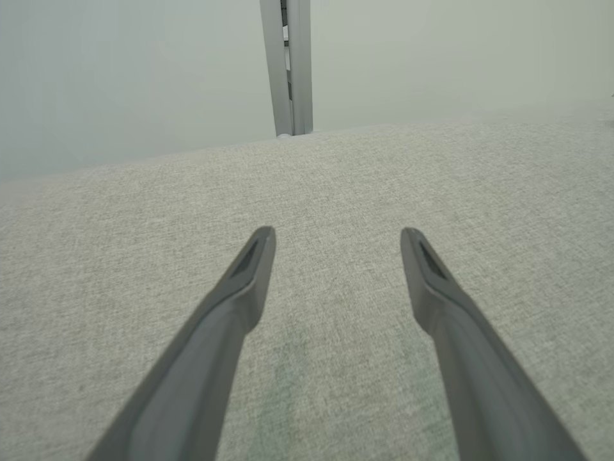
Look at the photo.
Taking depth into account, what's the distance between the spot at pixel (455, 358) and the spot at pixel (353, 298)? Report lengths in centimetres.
8.0 cm.
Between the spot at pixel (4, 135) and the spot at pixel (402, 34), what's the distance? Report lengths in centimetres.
67.4 cm.
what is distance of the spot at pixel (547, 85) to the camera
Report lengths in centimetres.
70.9 cm.
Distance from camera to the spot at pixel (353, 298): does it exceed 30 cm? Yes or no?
No.
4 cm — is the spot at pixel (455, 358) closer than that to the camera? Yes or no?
No.
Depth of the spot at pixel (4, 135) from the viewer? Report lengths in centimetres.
47.5 cm.
